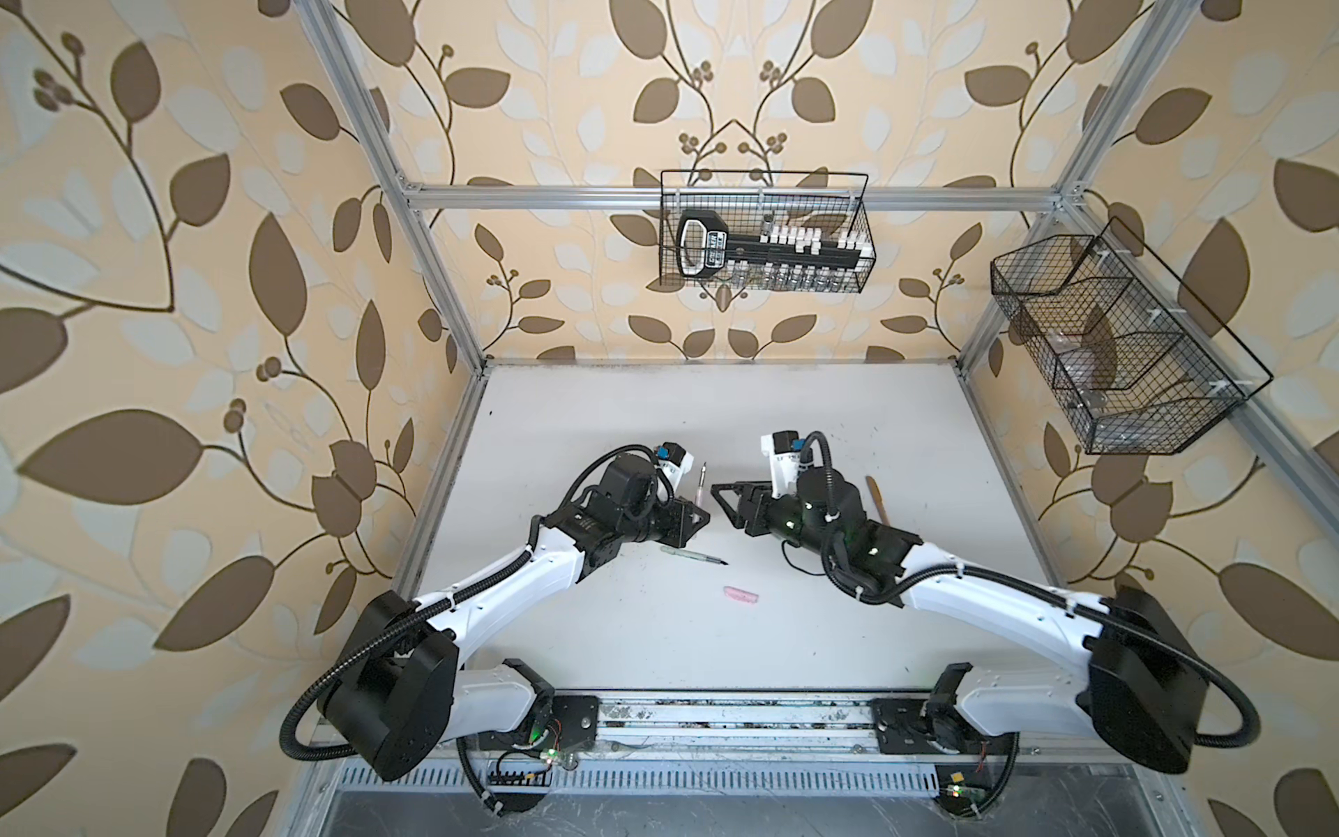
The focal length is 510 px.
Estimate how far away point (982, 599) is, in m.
0.509
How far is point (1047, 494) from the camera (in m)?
0.983
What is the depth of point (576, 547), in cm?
57.7
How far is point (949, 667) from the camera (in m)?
0.701
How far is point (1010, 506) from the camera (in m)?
0.985
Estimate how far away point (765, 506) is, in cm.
69.0
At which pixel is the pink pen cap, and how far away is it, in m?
(735, 592), 0.876 m
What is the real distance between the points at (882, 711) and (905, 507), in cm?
36.4
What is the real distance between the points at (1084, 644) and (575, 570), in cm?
48.3
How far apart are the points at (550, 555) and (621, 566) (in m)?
0.377
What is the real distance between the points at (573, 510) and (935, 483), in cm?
72.2
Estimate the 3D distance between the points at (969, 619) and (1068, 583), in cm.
59.0
